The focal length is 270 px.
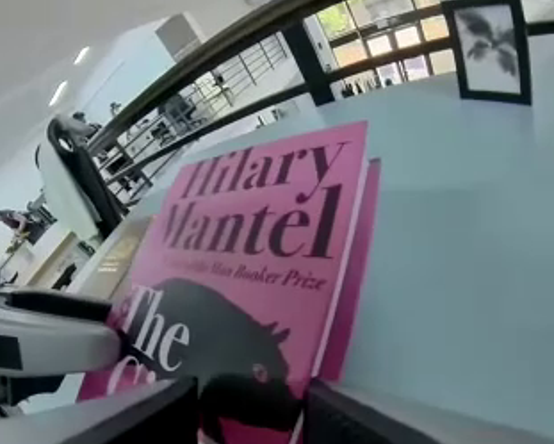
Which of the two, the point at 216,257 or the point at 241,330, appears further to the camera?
the point at 216,257

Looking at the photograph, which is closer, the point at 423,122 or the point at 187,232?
the point at 187,232

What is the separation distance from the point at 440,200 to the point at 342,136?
0.598 ft

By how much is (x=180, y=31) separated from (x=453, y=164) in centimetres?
623.3

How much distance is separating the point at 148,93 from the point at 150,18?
14.608 feet

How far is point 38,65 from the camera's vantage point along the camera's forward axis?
2406 millimetres

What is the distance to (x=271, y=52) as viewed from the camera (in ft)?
20.257

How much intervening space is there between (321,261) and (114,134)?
1.258 metres

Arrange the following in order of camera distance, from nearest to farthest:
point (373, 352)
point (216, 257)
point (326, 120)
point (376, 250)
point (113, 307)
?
point (216, 257), point (113, 307), point (373, 352), point (376, 250), point (326, 120)

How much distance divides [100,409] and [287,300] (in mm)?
81

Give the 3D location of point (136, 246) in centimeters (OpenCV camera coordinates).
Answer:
(-23.2, 3.9, 40.5)

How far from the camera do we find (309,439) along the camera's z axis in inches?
3.32

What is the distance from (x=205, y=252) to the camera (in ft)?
0.459

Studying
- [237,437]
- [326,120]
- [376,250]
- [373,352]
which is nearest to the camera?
[237,437]

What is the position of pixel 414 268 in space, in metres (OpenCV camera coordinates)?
(0.120, 0.039, 0.221)

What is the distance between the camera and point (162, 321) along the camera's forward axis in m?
0.131

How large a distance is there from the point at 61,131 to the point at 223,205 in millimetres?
1119

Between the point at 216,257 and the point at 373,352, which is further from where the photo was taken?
the point at 373,352

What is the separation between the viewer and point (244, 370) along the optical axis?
0.340ft

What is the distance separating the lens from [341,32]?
625.6cm

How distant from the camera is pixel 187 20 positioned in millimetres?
4524

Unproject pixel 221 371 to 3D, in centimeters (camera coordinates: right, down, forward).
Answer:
(-2.4, 6.7, 10.7)

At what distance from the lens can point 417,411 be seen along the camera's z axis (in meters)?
0.066
